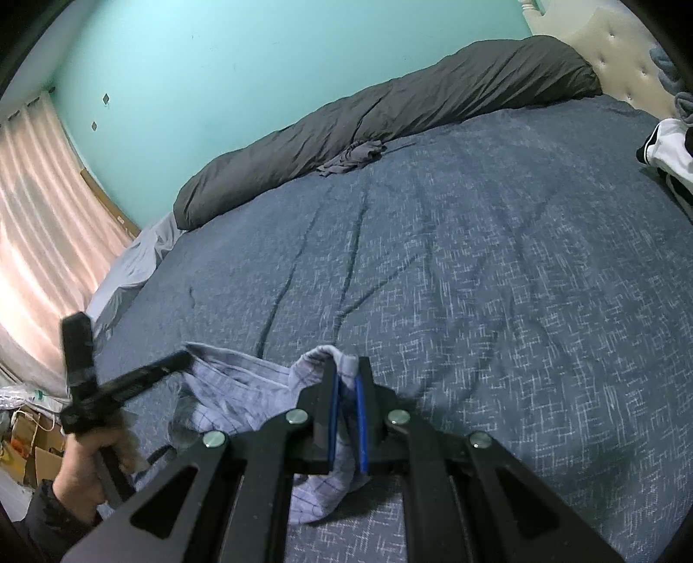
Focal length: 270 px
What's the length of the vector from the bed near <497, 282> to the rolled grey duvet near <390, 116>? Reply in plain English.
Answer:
The distance separating the bed near <497, 282> and the rolled grey duvet near <390, 116> is roughly 0.658 metres.
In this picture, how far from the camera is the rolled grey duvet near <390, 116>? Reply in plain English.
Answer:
Looking through the camera, the rolled grey duvet near <390, 116> is about 0.643 metres away.
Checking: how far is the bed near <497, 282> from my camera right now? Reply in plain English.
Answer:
Along the camera's viewing axis, the bed near <497, 282> is 0.233 metres out.
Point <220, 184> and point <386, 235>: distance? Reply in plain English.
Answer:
Going straight from point <220, 184> to point <386, 235> covers 0.873 metres.
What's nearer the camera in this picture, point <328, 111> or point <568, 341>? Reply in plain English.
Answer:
Of point <328, 111> and point <568, 341>, nearest the camera position is point <568, 341>.
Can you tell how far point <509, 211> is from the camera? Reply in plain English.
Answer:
Point <509, 211> is at a depth of 0.286 metres.
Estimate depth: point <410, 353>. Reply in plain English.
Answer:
The camera sees point <410, 353> at a depth of 0.233 metres.
